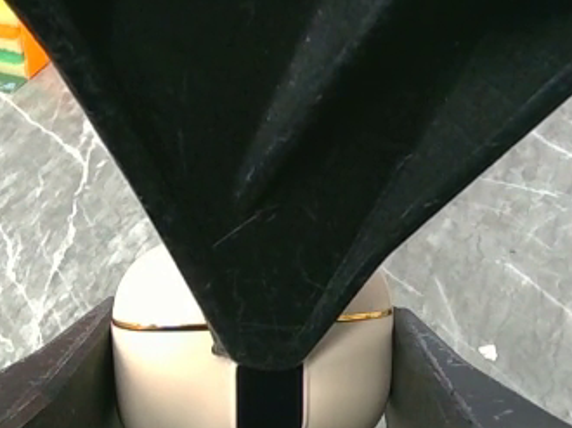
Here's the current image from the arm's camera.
**Question:** With respect to the gripper, is the charging case seen at (196, 409) located on the left or on the right?
(A) right
(B) left
**Answer:** (B) left

**Question:** For this image, determine the depth of the charging case seen at (196, 409).
(A) 48 millimeters
(B) 116 millimeters
(C) 31 millimeters
(D) 75 millimeters
**Answer:** (B) 116 millimeters

